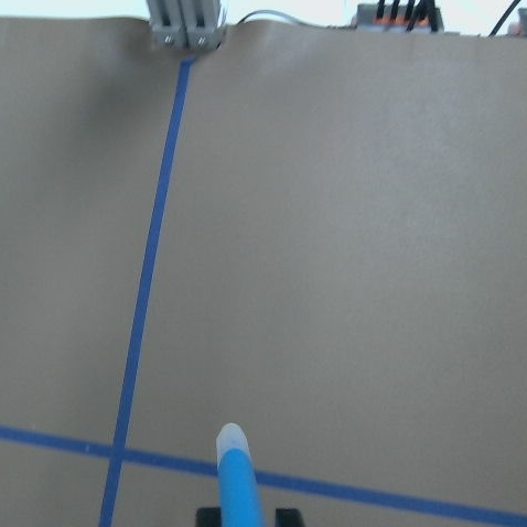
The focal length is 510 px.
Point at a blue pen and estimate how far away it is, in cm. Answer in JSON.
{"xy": [242, 511], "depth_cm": 16.4}
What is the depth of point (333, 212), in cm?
43.9
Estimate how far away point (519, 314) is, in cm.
39.6
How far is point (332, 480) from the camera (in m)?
0.38
